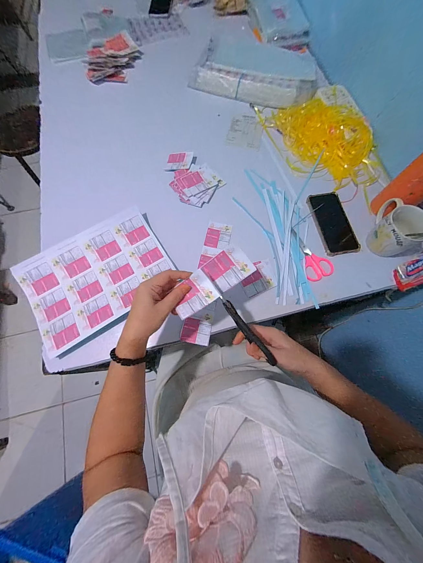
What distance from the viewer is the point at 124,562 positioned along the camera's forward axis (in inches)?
6.82

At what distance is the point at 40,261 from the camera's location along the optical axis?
47.8 centimetres

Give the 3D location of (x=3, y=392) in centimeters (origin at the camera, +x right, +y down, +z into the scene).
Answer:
(-110.8, 58.9, 115.5)

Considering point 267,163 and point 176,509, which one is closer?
point 176,509

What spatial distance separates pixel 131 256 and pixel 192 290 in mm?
211

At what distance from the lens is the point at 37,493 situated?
3.466 feet

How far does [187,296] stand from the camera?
369 millimetres

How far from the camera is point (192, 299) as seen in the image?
1.200 ft

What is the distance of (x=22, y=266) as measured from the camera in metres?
0.468

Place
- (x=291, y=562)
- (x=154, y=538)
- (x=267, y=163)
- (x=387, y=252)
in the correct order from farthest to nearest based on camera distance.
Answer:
(x=267, y=163)
(x=387, y=252)
(x=154, y=538)
(x=291, y=562)

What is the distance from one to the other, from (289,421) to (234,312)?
0.166m

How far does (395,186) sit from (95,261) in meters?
0.705

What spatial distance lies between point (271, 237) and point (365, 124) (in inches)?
16.40

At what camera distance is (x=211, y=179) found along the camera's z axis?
1.863 feet

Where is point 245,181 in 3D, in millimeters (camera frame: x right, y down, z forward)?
(94, -273, 590)

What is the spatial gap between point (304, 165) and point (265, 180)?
11.5cm

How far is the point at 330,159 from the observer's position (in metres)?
0.601

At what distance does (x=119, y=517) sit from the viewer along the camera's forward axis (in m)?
0.212

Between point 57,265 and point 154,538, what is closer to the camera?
point 154,538

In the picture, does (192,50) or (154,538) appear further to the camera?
(192,50)

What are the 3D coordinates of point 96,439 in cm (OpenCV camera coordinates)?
(-16.5, 22.7, 31.1)

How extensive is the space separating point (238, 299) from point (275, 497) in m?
0.316

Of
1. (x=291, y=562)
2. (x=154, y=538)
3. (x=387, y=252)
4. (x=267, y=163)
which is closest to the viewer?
(x=291, y=562)
